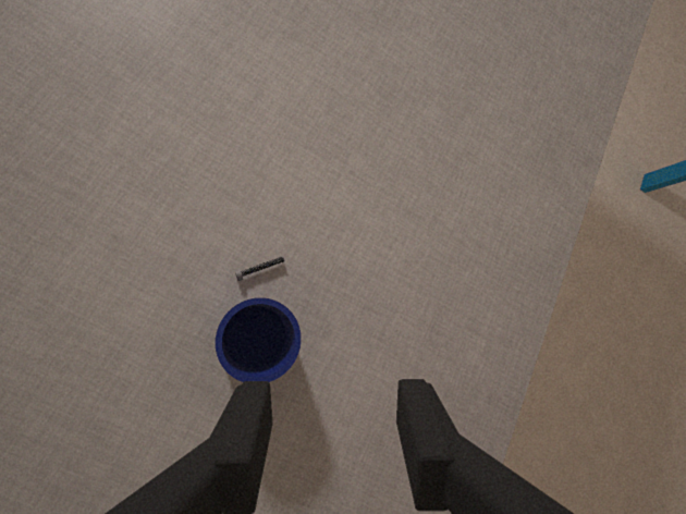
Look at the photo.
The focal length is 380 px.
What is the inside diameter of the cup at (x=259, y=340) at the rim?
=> ~4 cm.
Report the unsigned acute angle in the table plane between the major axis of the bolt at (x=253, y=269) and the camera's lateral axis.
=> ~23 deg.
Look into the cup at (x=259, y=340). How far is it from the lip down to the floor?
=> ~4 cm.
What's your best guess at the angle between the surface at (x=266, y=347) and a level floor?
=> ~0 deg.
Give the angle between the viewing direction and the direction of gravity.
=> ~18 deg.
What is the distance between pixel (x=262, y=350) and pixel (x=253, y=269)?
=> ~6 cm.
